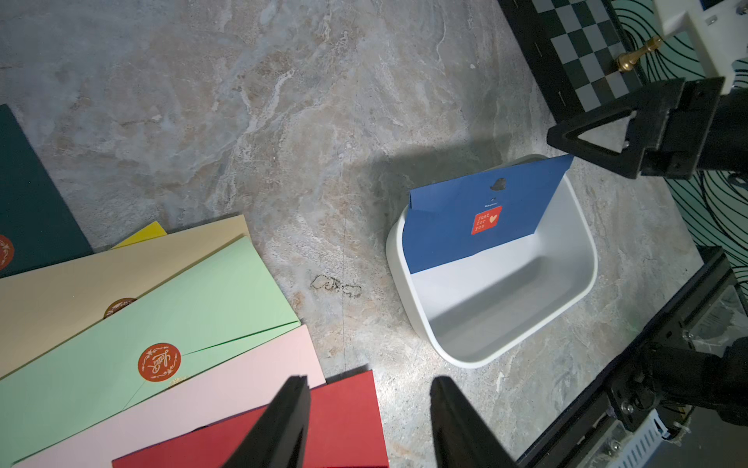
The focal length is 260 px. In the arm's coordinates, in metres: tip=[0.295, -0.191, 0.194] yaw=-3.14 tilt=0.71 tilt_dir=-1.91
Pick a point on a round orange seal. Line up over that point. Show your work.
Round orange seal: at (159, 361)
Spot straight below the gripper: (319, 325)
Error right in the image ≈ -0.138 m
Error up in the image ≈ -0.023 m
Image right, in the arm's axes = (cos(yaw), sin(yaw)) = (cos(-3.14), sin(-3.14)) = (-1.000, -0.002)
Image up, in the arm's axes = (-sin(yaw), cos(yaw)) = (0.002, -1.000)
Move = error right · image right + error up · image up = -0.138 · (-1.000, -0.002) + (-0.023) · (0.002, -1.000) = (0.138, 0.023) m
Target = tip + move = (0.295, -0.191) + (0.138, 0.023) = (0.433, -0.168) m
Distance to move = √(0.138² + 0.023²) = 0.140 m
Lined up already (within 0.02 m)? 0.140 ≥ 0.02, so no
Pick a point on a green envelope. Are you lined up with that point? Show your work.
Green envelope: at (219, 309)
Spot straight below the gripper: (319, 325)
Error right in the image ≈ -0.094 m
Error up in the image ≈ 0.018 m
Image right, in the arm's axes = (cos(yaw), sin(yaw)) = (cos(-3.14), sin(-3.14)) = (-1.000, -0.002)
Image up, in the arm's axes = (-sin(yaw), cos(yaw)) = (0.002, -1.000)
Move = error right · image right + error up · image up = -0.094 · (-1.000, -0.002) + 0.018 · (0.002, -1.000) = (0.094, -0.018) m
Target = tip + move = (0.295, -0.191) + (0.094, -0.018) = (0.389, -0.209) m
Distance to move = √(0.094² + (-0.018)²) = 0.096 m
Lined up (within 0.02 m)? 0.096 ≥ 0.02, so no
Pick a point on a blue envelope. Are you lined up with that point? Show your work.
Blue envelope: at (468, 213)
Spot straight below the gripper: (319, 325)
Error right in the image ≈ 0.146 m
Error up in the image ≈ 0.107 m
Image right, in the arm's axes = (cos(yaw), sin(yaw)) = (cos(-3.14), sin(-3.14)) = (-1.000, -0.002)
Image up, in the arm's axes = (-sin(yaw), cos(yaw)) = (0.002, -1.000)
Move = error right · image right + error up · image up = 0.146 · (-1.000, -0.002) + 0.107 · (0.002, -1.000) = (-0.146, -0.107) m
Target = tip + move = (0.295, -0.191) + (-0.146, -0.107) = (0.149, -0.298) m
Distance to move = √((-0.146)² + (-0.107)²) = 0.181 m
Lined up (within 0.02 m)? 0.181 ≥ 0.02, so no
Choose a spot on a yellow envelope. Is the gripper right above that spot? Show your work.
Yellow envelope: at (144, 264)
Spot straight below the gripper: (319, 325)
Error right in the image ≈ -0.158 m
Error up in the image ≈ 0.056 m
Image right, in the arm's axes = (cos(yaw), sin(yaw)) = (cos(-3.14), sin(-3.14)) = (-1.000, -0.002)
Image up, in the arm's axes = (-sin(yaw), cos(yaw)) = (0.002, -1.000)
Move = error right · image right + error up · image up = -0.158 · (-1.000, -0.002) + 0.056 · (0.002, -1.000) = (0.158, -0.056) m
Target = tip + move = (0.295, -0.191) + (0.158, -0.056) = (0.453, -0.247) m
Distance to move = √(0.158² + (-0.056)²) = 0.168 m
Lined up (within 0.02 m)? 0.168 ≥ 0.02, so no
